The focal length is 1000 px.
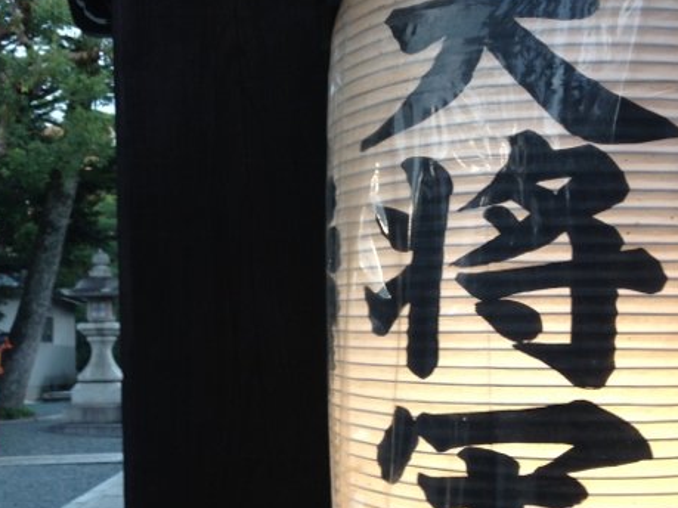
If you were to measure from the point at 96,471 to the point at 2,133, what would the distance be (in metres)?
10.1

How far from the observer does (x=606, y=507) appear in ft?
4.65

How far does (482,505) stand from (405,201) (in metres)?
0.46

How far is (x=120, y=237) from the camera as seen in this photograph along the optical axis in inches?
94.7

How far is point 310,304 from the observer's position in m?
2.44

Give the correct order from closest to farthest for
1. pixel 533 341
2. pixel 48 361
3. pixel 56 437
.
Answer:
pixel 533 341
pixel 56 437
pixel 48 361

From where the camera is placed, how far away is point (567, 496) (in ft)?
4.64

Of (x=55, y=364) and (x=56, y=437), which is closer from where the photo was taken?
(x=56, y=437)

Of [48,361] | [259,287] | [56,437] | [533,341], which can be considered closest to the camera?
[533,341]

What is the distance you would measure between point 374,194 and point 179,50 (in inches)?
43.3

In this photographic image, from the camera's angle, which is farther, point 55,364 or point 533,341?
point 55,364

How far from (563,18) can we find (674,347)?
1.60 ft

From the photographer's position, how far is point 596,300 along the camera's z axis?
1427 mm

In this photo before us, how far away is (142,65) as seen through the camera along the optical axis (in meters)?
2.48

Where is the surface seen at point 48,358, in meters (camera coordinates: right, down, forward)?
(-11.01, 3.93, 36.94)

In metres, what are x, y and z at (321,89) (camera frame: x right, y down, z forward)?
(-0.05, -0.41, 2.51)

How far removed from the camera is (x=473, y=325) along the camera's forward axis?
1454 millimetres

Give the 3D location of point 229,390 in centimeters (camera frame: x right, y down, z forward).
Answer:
(-26, 33, 240)

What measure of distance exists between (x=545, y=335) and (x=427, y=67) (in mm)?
430

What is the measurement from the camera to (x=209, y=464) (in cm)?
238

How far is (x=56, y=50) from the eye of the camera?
21.3 m

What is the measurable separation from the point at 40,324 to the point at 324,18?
2390cm

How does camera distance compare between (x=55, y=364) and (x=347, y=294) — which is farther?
(x=55, y=364)
